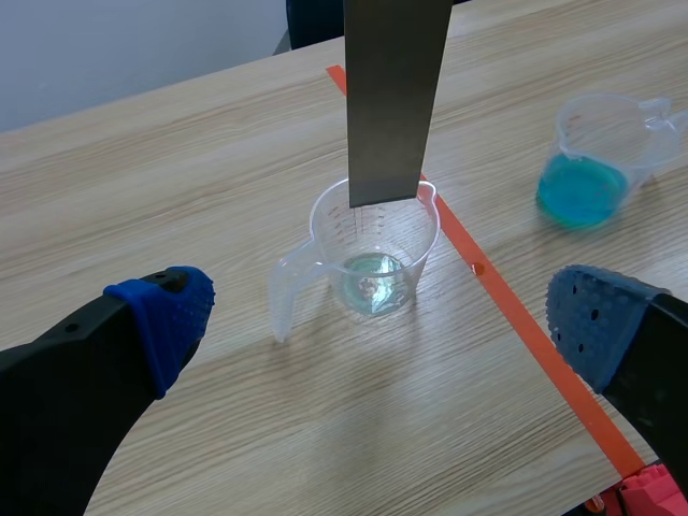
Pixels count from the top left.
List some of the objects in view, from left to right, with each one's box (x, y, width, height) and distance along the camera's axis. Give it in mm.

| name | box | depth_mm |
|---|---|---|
| clear plastic measuring cup | [269, 180, 171, 162] | 384 |
| clear plastic measuring cup | [539, 94, 149, 132] | 405 |
| red plastic object | [601, 465, 87, 51] | 252 |

